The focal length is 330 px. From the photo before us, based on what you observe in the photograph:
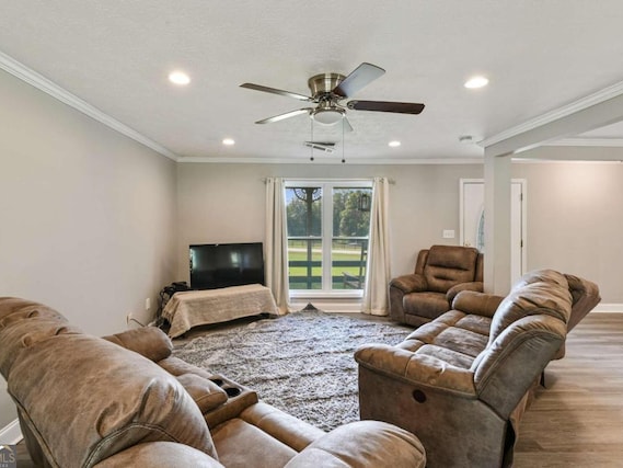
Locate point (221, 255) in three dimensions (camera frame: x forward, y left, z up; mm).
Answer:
(4788, 1319, -321)

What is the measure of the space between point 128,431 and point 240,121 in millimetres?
3024

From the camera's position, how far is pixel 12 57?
6.27ft

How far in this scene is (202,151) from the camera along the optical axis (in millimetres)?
4694

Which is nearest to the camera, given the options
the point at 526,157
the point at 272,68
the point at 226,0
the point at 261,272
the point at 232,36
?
the point at 226,0

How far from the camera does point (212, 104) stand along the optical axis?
109 inches

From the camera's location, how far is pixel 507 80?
243 cm

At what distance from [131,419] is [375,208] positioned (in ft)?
16.1

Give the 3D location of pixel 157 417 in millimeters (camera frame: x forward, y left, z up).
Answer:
(710, 339, -400)

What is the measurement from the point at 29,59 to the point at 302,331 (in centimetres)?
365

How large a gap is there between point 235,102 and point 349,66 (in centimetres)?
107

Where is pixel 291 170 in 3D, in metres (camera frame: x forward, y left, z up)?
(5.36, 0.33, 1.03)

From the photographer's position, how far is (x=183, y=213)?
5.18 m

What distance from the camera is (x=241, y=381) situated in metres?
2.89

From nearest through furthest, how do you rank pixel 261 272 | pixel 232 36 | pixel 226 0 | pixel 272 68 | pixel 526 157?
1. pixel 226 0
2. pixel 232 36
3. pixel 272 68
4. pixel 526 157
5. pixel 261 272

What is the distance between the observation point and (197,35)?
1.74m

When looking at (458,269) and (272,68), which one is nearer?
(272,68)

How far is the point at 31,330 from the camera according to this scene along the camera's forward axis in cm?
105

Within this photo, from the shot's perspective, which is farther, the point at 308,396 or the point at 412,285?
the point at 412,285

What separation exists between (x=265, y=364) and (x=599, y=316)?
5.11 meters

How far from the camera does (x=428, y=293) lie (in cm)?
469

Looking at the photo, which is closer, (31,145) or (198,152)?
(31,145)

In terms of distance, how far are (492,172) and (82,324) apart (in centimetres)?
463
